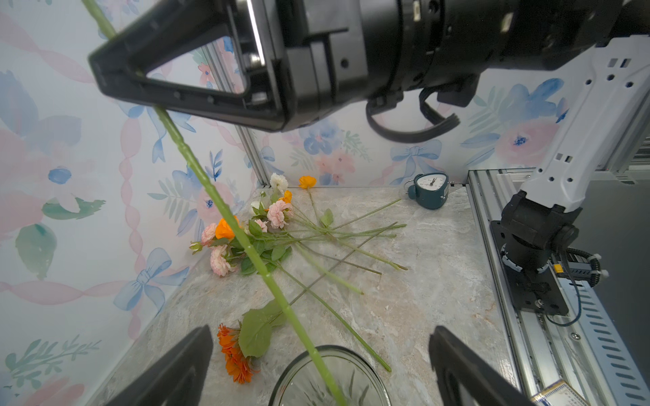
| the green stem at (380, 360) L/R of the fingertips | right |
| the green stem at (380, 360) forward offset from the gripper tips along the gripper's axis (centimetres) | 16 |
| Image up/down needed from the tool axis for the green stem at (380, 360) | down |
